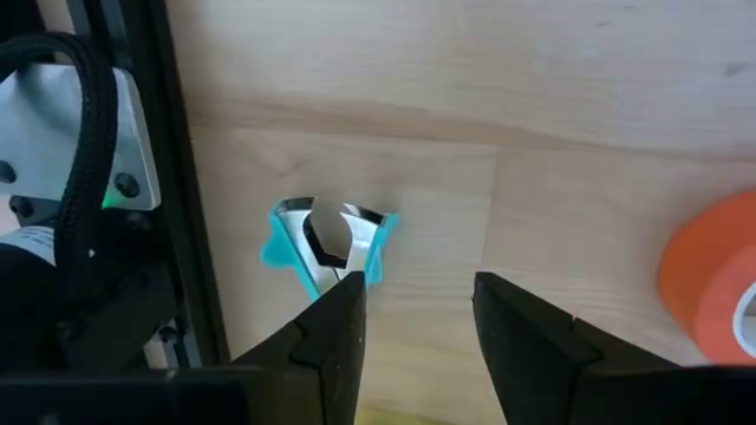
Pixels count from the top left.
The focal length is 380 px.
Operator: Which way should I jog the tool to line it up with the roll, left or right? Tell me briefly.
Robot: From what I can see, right.
